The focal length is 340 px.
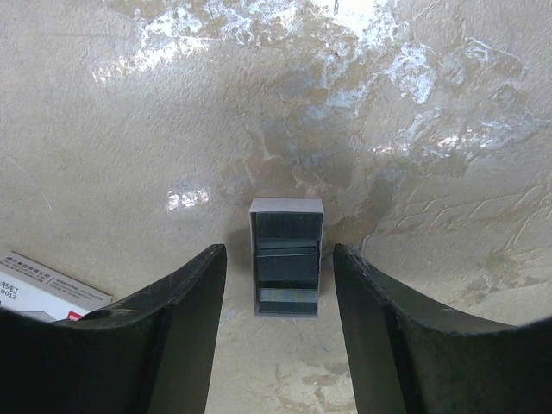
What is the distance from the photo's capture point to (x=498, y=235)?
149 mm

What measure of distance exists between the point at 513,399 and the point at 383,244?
115mm

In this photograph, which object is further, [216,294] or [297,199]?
[297,199]

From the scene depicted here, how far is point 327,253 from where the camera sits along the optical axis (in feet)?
0.514

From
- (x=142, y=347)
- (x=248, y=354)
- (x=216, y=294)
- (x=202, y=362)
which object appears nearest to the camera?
(x=142, y=347)

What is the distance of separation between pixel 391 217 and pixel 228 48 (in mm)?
95

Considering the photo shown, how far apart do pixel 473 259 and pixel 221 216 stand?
0.383ft

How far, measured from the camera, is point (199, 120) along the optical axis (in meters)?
0.137

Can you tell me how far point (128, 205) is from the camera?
153mm

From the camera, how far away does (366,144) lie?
0.449 feet

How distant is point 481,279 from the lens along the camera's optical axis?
158 mm

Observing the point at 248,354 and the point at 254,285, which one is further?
the point at 248,354

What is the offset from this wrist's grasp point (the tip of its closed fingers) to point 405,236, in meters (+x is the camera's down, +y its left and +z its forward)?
(-0.007, -0.056, 0.002)

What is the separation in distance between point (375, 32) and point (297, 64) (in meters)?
0.030

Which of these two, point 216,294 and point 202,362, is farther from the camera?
point 216,294

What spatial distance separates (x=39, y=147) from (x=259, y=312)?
4.78 inches

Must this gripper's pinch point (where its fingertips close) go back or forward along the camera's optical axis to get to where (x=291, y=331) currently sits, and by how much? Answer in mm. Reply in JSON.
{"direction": "forward", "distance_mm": 26}

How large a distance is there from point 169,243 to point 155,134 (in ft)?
0.166

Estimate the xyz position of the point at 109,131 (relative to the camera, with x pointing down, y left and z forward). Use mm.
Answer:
(-34, 72, 141)

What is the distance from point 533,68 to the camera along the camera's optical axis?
0.403 feet

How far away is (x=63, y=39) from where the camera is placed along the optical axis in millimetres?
128

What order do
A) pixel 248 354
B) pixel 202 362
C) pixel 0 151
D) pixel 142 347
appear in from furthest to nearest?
1. pixel 248 354
2. pixel 0 151
3. pixel 202 362
4. pixel 142 347

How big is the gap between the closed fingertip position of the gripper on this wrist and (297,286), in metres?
0.018

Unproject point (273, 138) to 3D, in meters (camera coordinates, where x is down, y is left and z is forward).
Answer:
(-0.030, 0.004, 0.138)

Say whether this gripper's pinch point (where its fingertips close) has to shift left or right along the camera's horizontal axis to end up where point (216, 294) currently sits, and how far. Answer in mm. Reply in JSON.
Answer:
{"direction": "left", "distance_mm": 23}

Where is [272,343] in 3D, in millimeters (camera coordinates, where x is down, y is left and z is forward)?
(70, 6, 179)

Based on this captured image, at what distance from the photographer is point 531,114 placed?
0.423ft
